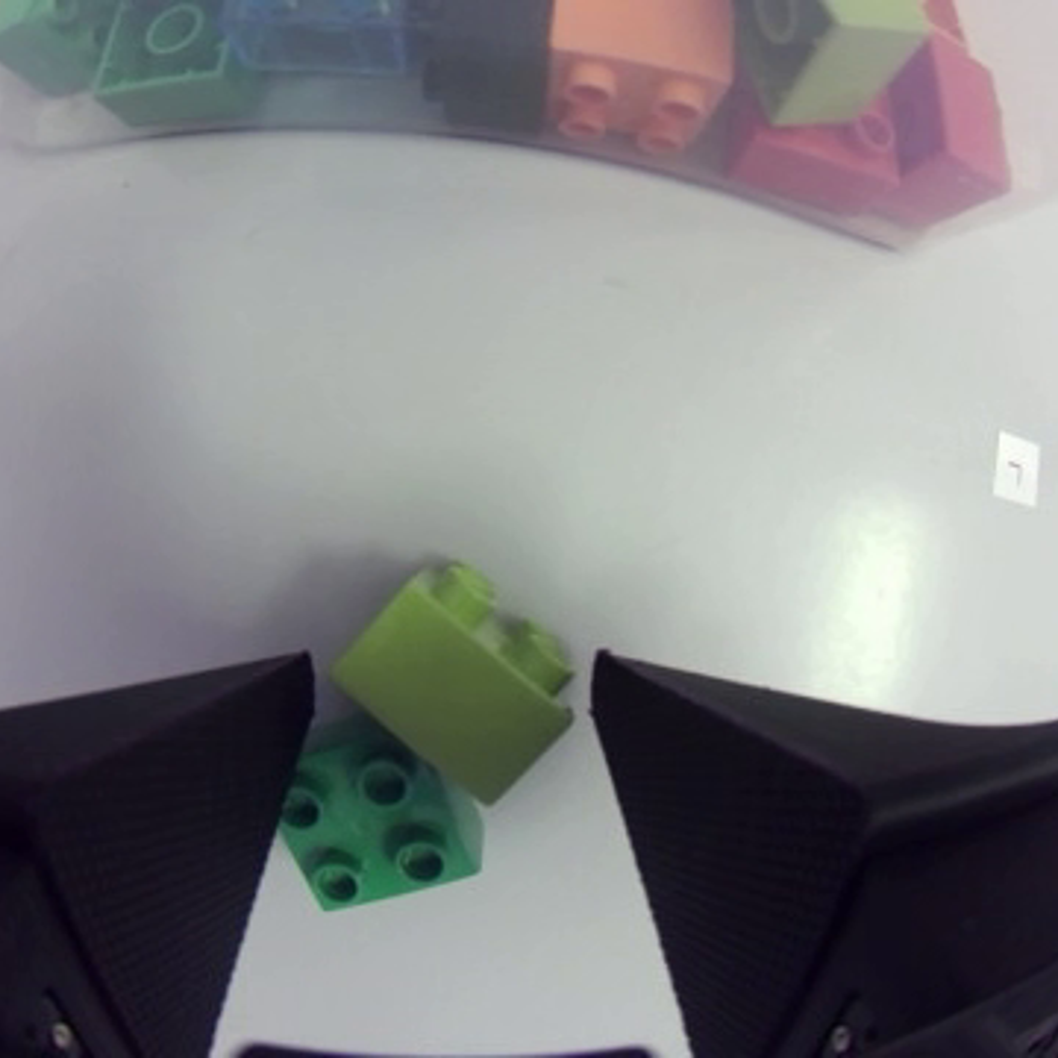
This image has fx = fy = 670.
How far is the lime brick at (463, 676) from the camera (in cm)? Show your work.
True span ≈ 3.5 cm
Endpoints: (385, 606), (545, 749)
Span in pixels = √((545 − 385)² + (749 − 606)²) = 215 px
Distance = focal length × true span ÷ span in pixels = 670 × 3.5 ÷ 215 = 10.9 cm
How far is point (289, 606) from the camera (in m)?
0.12
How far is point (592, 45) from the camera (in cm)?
7.9
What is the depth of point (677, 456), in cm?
12.1
